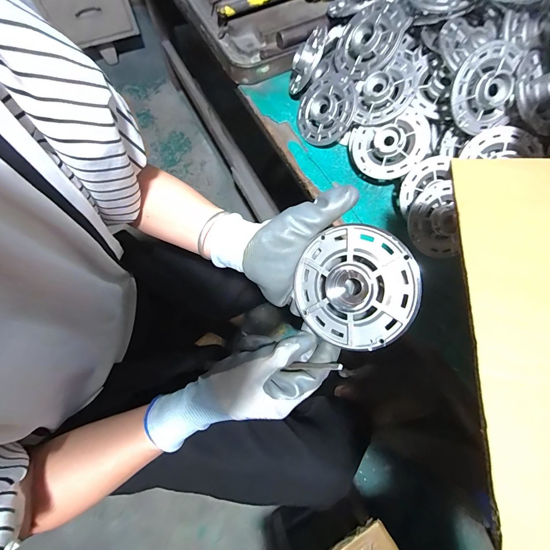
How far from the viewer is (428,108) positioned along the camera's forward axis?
466mm

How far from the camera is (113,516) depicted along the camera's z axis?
36.99 inches

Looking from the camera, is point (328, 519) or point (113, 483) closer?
point (113, 483)

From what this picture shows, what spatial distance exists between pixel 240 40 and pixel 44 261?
553mm

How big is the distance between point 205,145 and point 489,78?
1.241 m

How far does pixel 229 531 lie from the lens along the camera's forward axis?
95.4 centimetres

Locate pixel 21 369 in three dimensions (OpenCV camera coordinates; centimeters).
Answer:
(-19.2, 7.2, 23.5)

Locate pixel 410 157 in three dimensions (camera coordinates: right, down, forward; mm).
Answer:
(205, -177, 468)

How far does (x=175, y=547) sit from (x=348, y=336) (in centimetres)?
101.9

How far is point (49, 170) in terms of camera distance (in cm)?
22.4

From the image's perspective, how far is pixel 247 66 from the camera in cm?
57.4

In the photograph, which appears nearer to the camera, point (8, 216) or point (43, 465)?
point (8, 216)

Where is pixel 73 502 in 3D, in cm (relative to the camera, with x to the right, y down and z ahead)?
(-17.2, 19.5, 26.5)

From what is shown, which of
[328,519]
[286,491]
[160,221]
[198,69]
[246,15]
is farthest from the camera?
[198,69]

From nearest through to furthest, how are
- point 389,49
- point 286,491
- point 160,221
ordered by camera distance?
1. point 160,221
2. point 286,491
3. point 389,49

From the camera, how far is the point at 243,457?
400mm

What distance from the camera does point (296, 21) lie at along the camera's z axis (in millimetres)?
570

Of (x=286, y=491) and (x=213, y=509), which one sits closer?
(x=286, y=491)

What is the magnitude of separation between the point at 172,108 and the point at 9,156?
4.849ft

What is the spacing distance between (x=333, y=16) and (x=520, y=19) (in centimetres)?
28.8

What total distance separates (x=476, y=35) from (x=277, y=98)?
323 millimetres

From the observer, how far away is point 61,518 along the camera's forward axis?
26.5 cm

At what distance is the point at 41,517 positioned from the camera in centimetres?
26.5
